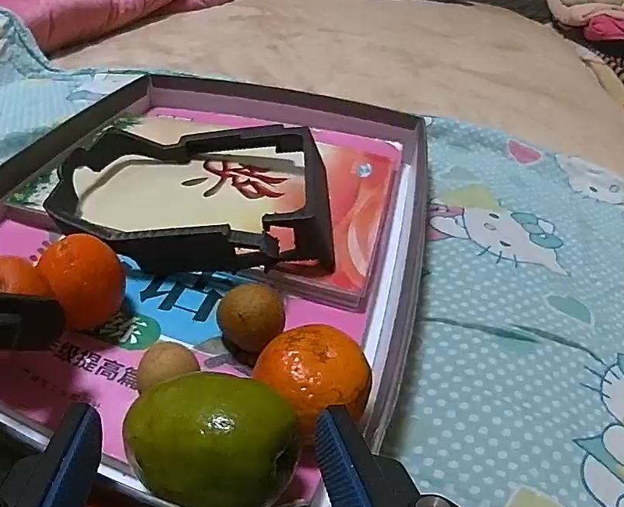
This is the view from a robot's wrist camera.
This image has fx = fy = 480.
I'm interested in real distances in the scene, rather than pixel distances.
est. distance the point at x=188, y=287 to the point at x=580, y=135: 498 mm
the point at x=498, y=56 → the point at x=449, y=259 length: 663 mm
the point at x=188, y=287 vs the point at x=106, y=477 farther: the point at x=188, y=287
